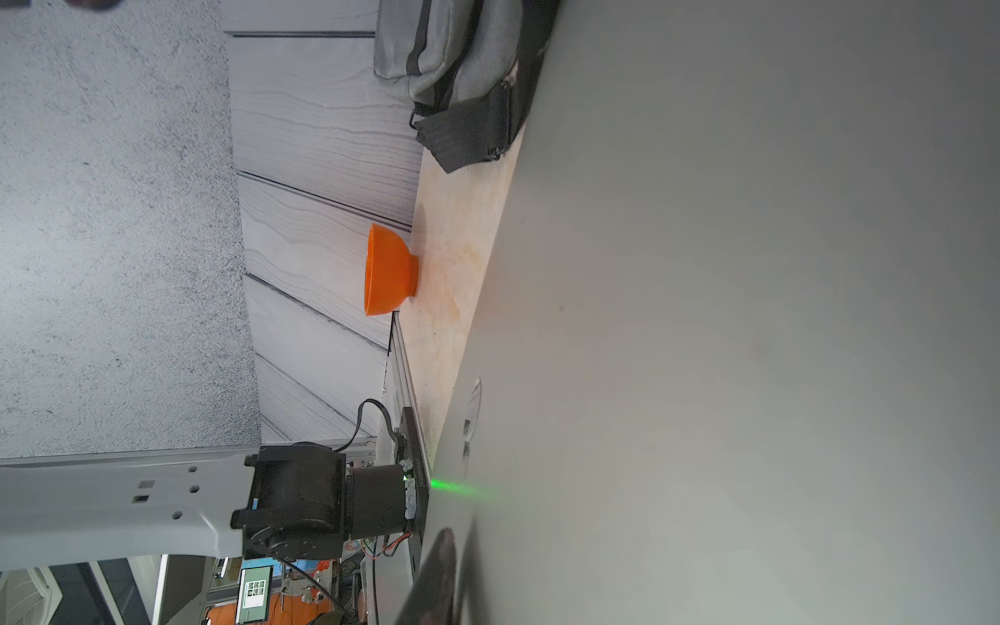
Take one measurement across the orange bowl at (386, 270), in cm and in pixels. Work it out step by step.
Physical size ~ 9.4 cm
Opposite edges: (390, 312), (394, 232)
Apparent size = sqrt((394 - 390)**2 + (312 - 232)**2) = 80 px
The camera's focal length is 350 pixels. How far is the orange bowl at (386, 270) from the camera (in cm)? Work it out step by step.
Distance = focal length * physical size / apparent size = 350 * 9.4 / 80 = 41.1 cm
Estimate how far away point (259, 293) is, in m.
0.52
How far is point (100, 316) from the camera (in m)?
0.47
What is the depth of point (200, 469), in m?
0.28
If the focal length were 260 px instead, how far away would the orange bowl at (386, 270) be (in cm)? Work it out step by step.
Distance = focal length * physical size / apparent size = 260 * 9.4 / 80 = 30.6 cm
